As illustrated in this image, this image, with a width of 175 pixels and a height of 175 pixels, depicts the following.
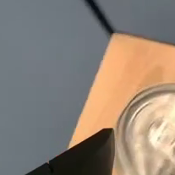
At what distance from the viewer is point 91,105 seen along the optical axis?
11.53 inches

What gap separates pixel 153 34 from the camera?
339 mm

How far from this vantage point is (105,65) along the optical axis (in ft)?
0.991

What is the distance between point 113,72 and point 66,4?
0.561 ft

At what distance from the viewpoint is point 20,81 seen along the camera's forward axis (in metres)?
0.405

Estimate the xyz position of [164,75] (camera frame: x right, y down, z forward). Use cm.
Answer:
(7.7, -1.2, 26.9)

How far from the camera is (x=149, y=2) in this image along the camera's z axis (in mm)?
359

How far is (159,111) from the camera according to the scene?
131 millimetres

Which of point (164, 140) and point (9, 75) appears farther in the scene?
point (9, 75)

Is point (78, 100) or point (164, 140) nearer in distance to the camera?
point (164, 140)

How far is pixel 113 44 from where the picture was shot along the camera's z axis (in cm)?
30.6

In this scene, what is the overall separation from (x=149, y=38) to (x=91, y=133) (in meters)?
0.143

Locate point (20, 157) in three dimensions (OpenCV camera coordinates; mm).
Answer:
(-79, 86, 364)

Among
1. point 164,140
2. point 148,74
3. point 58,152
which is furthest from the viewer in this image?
point 58,152

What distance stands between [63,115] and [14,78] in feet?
0.323

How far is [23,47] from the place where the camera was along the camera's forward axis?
424mm

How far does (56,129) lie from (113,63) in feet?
0.376

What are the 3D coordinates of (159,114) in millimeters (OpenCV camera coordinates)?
(35, 13, 131)

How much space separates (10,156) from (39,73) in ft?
0.369

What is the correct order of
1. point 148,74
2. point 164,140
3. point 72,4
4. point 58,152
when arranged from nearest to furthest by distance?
point 164,140 → point 148,74 → point 58,152 → point 72,4

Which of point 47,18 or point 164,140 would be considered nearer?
point 164,140

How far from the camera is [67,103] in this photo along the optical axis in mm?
361
